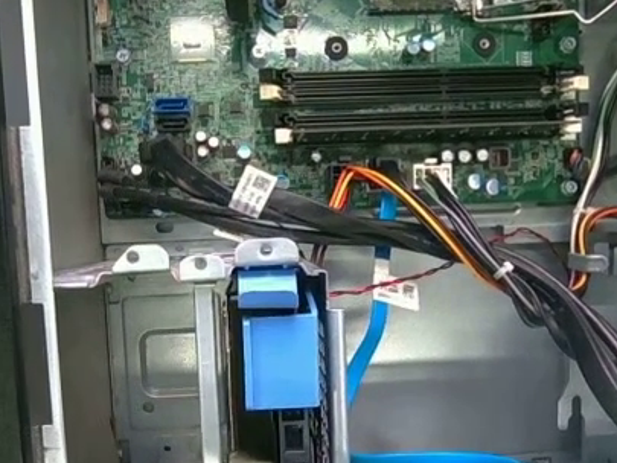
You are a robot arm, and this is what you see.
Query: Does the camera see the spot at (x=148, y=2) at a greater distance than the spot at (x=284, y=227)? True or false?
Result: true
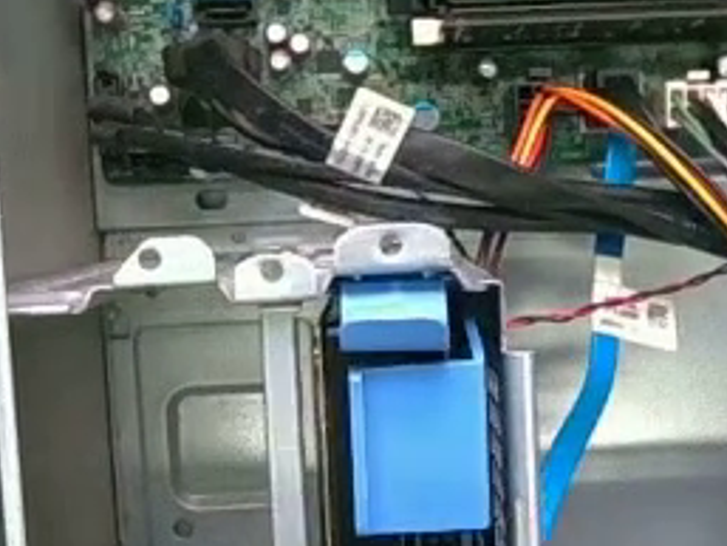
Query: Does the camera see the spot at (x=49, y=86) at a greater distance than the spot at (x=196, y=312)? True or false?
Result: false
